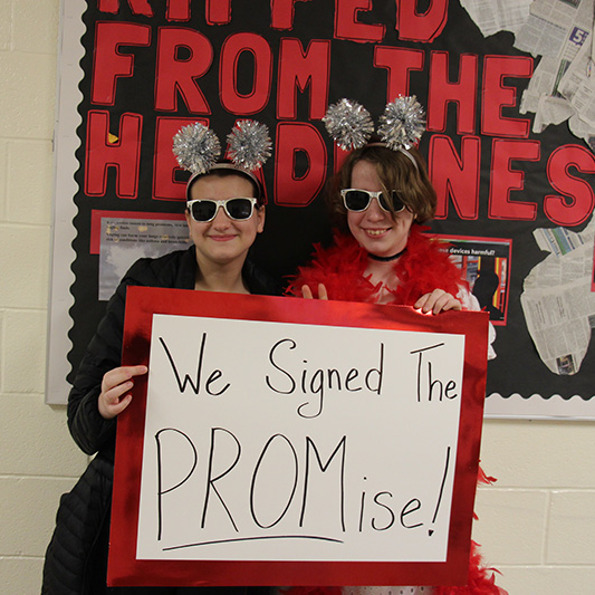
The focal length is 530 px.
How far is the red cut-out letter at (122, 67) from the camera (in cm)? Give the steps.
Edge pixels: (118, 22), (112, 105)
Physical span ≈ 19.9 cm
Apparent span = √((118 - 112)² + (105 - 22)²) = 83 px
Distance = focal length × physical span / apparent span = 530 × 19.9 / 83 = 127.1 cm
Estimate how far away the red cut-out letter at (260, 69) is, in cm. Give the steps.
Edge pixels: (247, 32), (244, 115)
Physical span ≈ 20.2 cm
Apparent span = √((247 - 244)² + (115 - 32)²) = 83 px
Distance = focal length × physical span / apparent span = 530 × 20.2 / 83 = 129.0 cm
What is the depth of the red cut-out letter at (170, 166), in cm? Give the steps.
Edge pixels: (182, 117), (175, 201)
Physical span ≈ 20.4 cm
Apparent span = √((182 - 175)² + (201 - 117)²) = 84 px
Distance = focal length × physical span / apparent span = 530 × 20.4 / 84 = 128.7 cm
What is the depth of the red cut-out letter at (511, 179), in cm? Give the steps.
Edge pixels: (516, 139), (511, 219)
Physical span ≈ 20.5 cm
Apparent span = √((516 - 511)² + (219 - 139)²) = 80 px
Distance = focal length × physical span / apparent span = 530 × 20.5 / 80 = 135.8 cm
